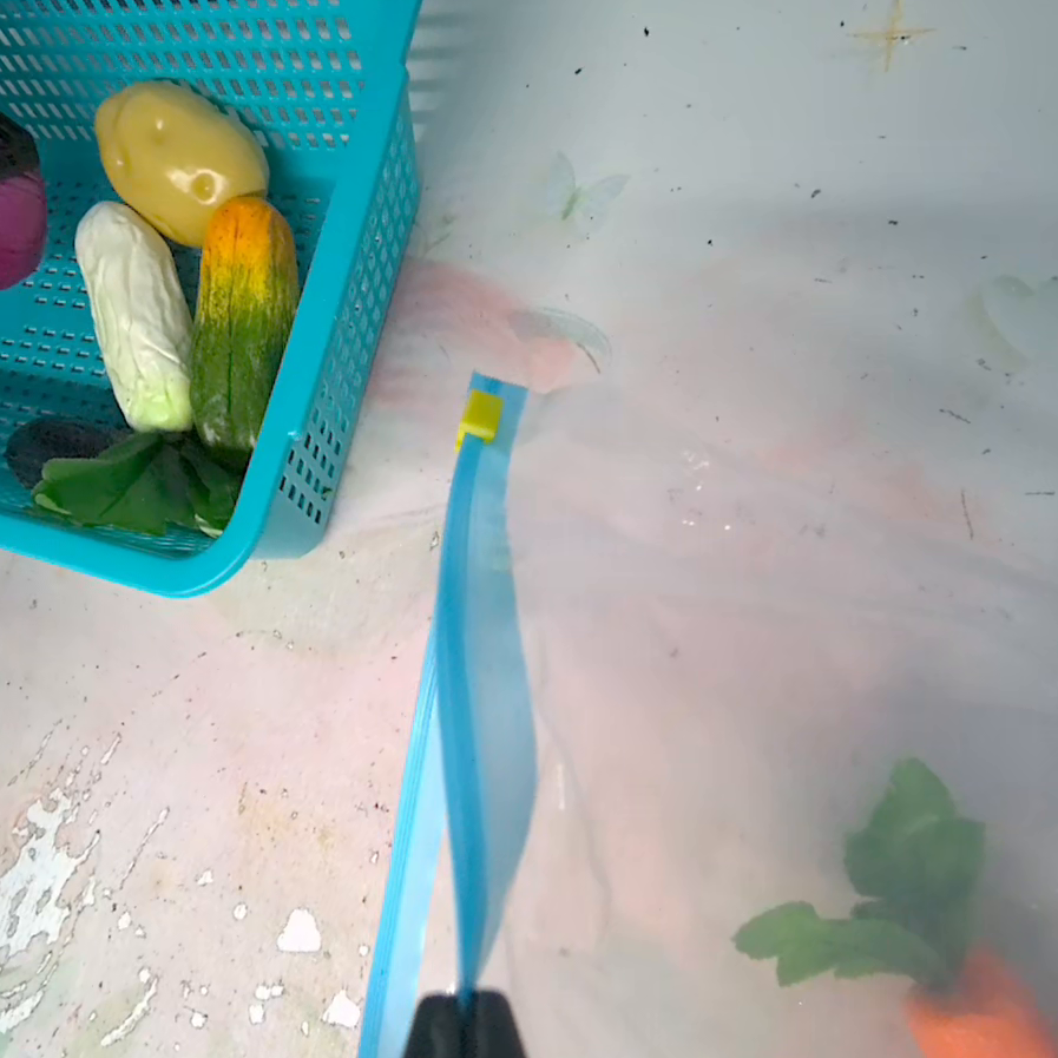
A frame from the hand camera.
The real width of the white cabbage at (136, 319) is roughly five centimetres.
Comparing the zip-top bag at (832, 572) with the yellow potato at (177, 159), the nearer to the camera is the zip-top bag.
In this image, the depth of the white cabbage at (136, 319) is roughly forty centimetres.
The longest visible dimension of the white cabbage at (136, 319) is twelve centimetres.
